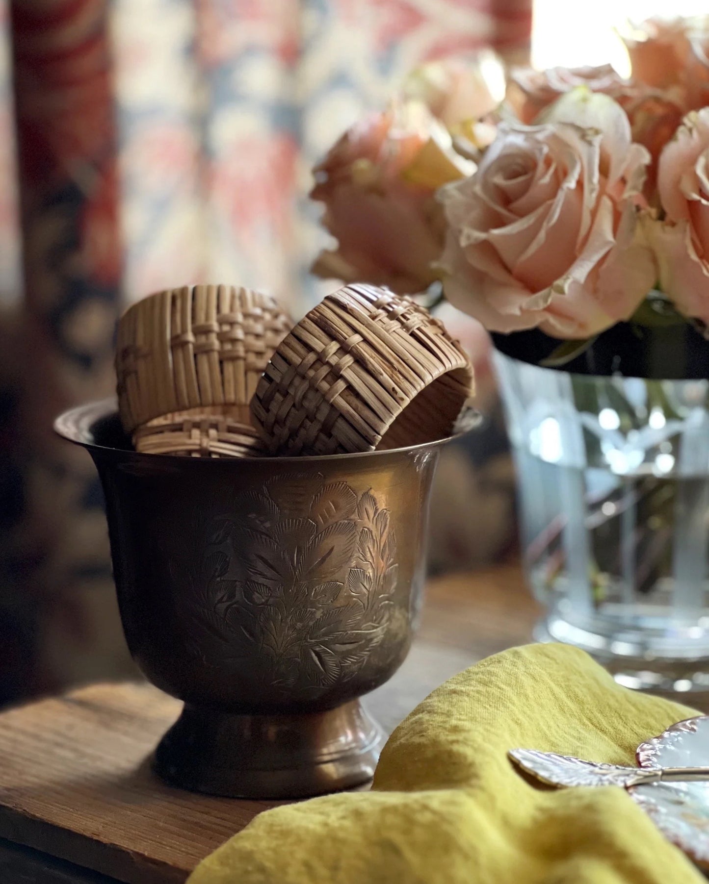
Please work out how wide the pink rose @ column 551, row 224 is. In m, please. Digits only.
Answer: 0.065
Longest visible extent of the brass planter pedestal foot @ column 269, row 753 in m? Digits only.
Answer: 0.064
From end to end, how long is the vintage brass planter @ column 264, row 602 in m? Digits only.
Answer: 0.122
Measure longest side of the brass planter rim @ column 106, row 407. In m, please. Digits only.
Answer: 0.122
